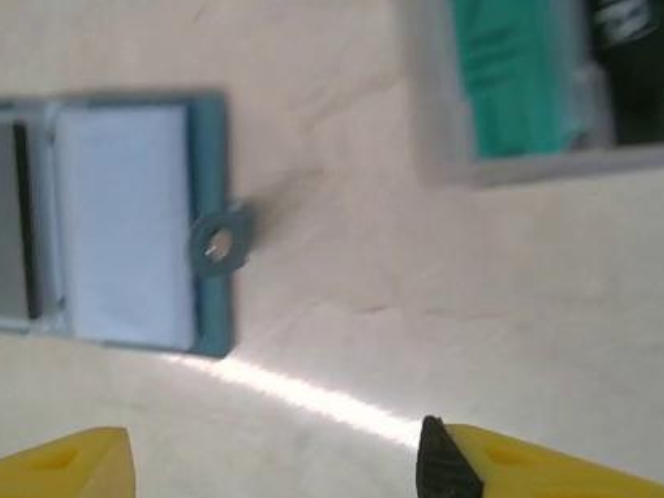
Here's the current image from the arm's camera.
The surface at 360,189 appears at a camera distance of 230 mm.
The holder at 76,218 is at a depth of 250 mm.
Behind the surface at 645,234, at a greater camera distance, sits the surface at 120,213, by 34 mm.
